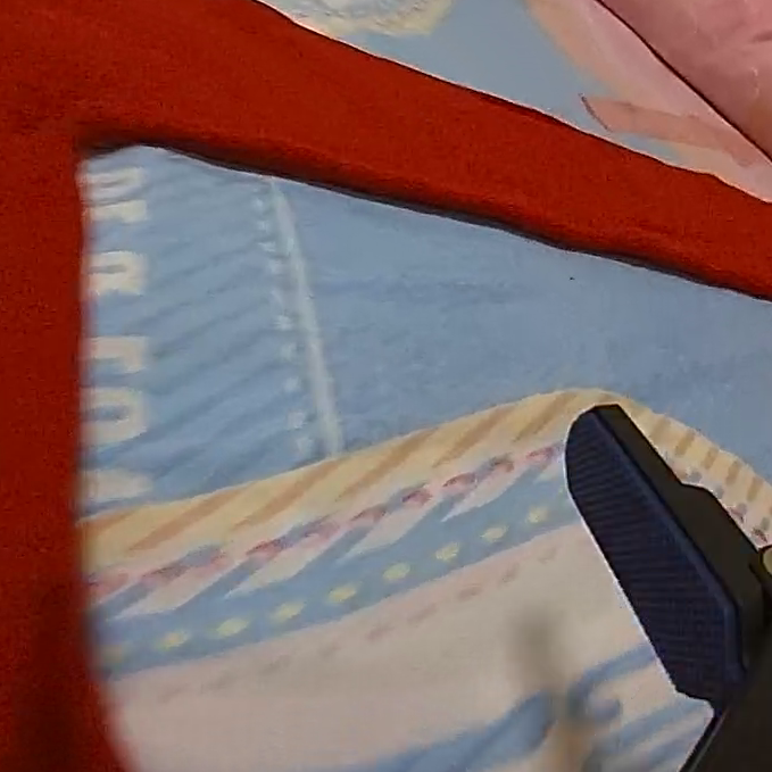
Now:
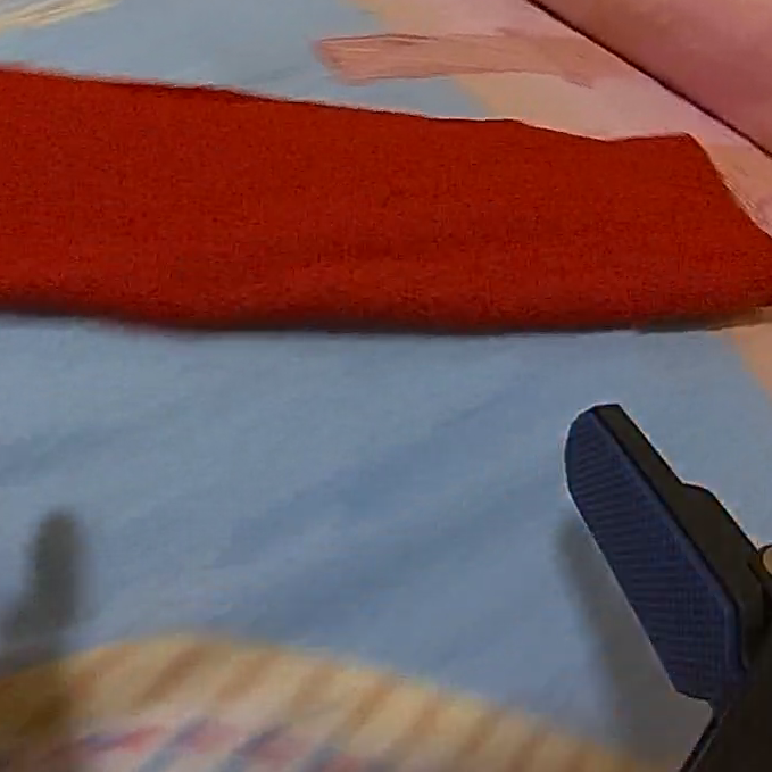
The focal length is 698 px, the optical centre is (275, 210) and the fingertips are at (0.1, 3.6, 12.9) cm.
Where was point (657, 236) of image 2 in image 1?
out of view
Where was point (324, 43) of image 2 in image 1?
[583, 98]
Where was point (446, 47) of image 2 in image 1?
[656, 119]
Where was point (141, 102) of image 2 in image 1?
[489, 109]
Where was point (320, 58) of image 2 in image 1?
[584, 108]
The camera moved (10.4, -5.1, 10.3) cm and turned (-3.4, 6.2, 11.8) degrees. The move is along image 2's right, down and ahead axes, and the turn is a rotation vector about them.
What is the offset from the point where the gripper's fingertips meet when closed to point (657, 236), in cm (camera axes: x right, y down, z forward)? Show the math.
In image 1: out of view, so can't triangulate
Estimated depth ~ 19.3 cm
Right of the camera ~ 11.9 cm
Down from the camera ~ 0.8 cm
From the fingertips = (right, down, depth) - fingertips = (11.9, 0.8, 19.3) - (0.1, 3.6, 12.9) = (11.8, -2.8, 6.4) cm
Between the fingers? no
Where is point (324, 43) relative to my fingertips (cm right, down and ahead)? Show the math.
In image 1: (583, 98)
Lens distortion: too large to triangulate
Estimated depth ~ 31.3 cm
Right of the camera ~ 2.3 cm
Down from the camera ~ -7.6 cm
From the fingertips = (right, down, depth) - fingertips = (2.3, -7.6, 31.3) - (0.1, 3.6, 12.9) = (2.2, -11.2, 18.4) cm
Between the fingers? no
